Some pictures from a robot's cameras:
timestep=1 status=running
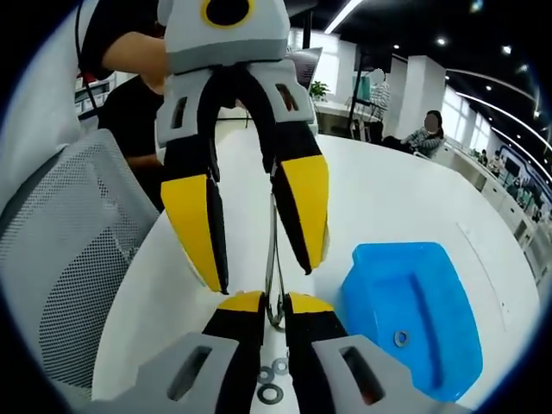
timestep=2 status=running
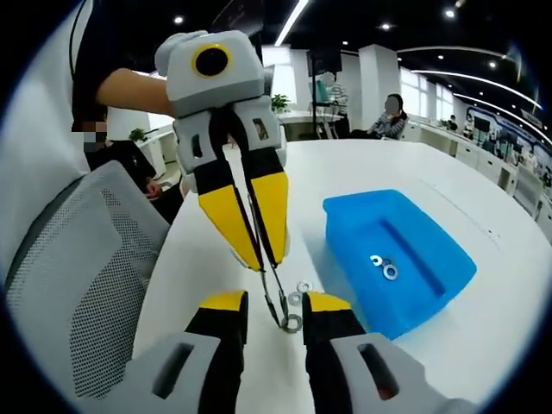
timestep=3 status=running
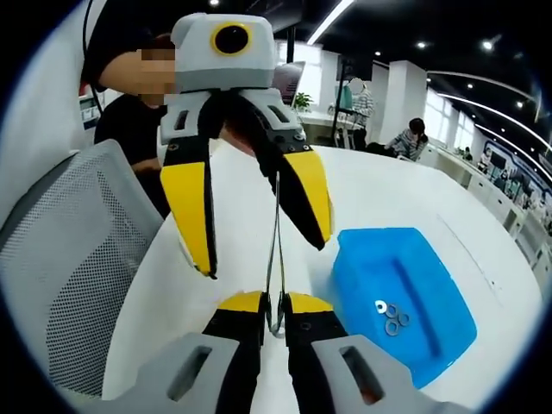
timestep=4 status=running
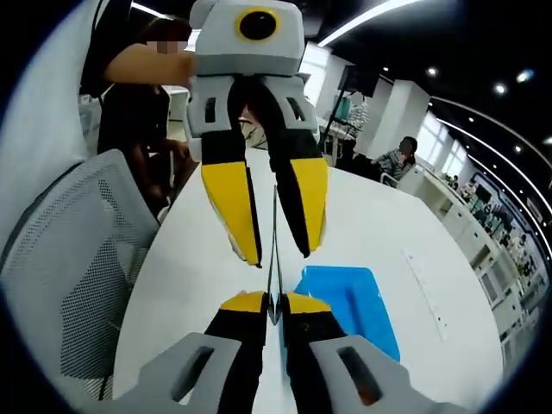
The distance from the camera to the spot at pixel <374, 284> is 23 centimetres.
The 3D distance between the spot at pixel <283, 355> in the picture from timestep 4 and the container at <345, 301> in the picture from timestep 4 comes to 13 centimetres.
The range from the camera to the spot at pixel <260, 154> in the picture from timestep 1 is 40 centimetres.
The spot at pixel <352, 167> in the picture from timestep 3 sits 50 centimetres from the camera.
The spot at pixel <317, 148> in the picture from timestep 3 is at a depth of 64 centimetres.
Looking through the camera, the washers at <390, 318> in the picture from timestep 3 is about 14 centimetres away.
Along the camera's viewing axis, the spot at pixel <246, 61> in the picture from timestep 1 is 9 centimetres out.
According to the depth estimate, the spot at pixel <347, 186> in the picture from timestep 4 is 63 centimetres from the camera.
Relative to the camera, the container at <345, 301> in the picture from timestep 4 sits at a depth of 25 centimetres.
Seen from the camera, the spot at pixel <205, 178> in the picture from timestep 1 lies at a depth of 7 centimetres.
